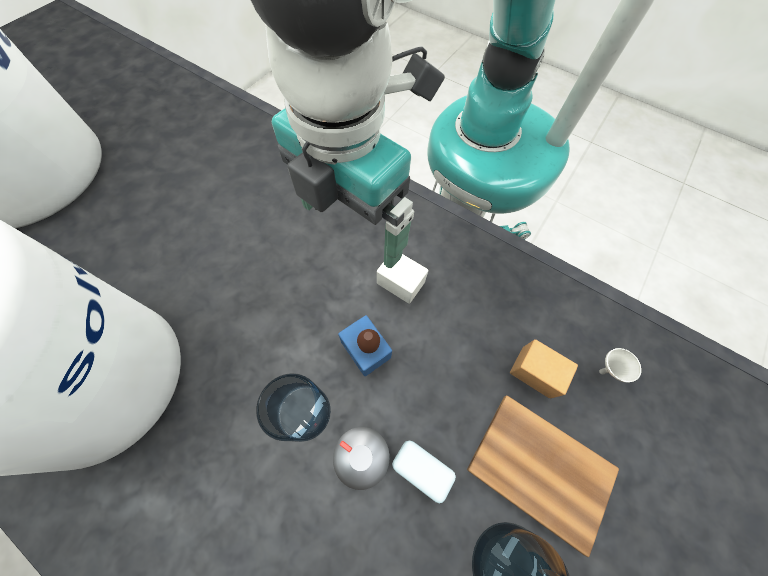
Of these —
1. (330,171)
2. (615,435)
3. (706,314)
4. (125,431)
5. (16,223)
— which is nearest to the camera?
(330,171)

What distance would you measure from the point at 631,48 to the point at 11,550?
373.9cm

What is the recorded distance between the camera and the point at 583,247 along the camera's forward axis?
5.687 feet

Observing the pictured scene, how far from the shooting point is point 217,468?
0.542 meters

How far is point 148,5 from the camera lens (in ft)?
5.024

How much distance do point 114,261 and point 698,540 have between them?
1131 millimetres

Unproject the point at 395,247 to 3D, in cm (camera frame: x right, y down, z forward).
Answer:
(1.1, -3.8, 31.8)

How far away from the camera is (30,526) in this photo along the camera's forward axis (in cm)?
50.5

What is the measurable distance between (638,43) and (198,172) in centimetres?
257.2

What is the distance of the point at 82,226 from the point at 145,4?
1451 mm

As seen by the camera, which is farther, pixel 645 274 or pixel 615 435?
pixel 645 274

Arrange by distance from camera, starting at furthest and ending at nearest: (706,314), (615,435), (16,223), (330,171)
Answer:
(706,314) > (16,223) > (615,435) > (330,171)

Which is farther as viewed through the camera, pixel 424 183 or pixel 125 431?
pixel 424 183

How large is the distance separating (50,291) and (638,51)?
2.892 m

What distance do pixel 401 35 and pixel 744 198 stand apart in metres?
2.376

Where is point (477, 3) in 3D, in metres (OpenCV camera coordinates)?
(0.641, -1.950, 2.325)

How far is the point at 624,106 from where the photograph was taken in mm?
2188

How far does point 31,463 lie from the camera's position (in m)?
0.415

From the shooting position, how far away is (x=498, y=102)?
775mm

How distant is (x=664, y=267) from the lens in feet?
5.556

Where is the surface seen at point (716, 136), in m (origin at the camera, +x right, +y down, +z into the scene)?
(2.048, -0.933, 2.090)

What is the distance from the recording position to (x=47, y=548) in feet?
1.624

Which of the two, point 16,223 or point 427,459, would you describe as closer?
point 427,459
